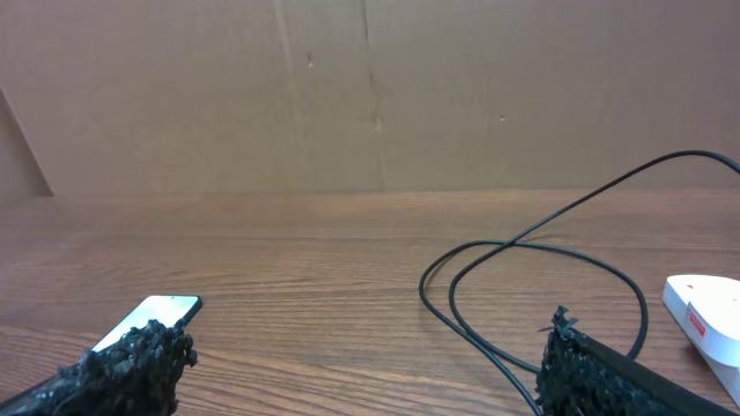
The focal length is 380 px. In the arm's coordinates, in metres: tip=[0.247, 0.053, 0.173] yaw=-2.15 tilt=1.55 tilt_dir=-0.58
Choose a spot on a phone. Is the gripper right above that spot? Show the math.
Phone: pixel (168, 310)
Spot straight below the gripper: below the image
Gap right in the image: about -0.246 m
Gap up in the image: about 0.252 m
Image right, in the arm's axes = (cos(yaw), sin(yaw)) = (cos(-2.15), sin(-2.15)) = (-0.547, -0.837)
Image up, in the arm's axes = (-sin(yaw), cos(yaw)) = (0.837, -0.547)
Move = gap right * image right + gap up * image up = -0.246 * (-0.547, -0.837) + 0.252 * (0.837, -0.547) = (0.345, 0.068) m
New position = tip + move = (0.247, 0.053) + (0.345, 0.068) = (0.592, 0.121) m
Distance to move = sqrt(0.345^2 + 0.068^2) = 0.352 m
Lined up (within 0.02 m)? 0.352 >= 0.02, so no
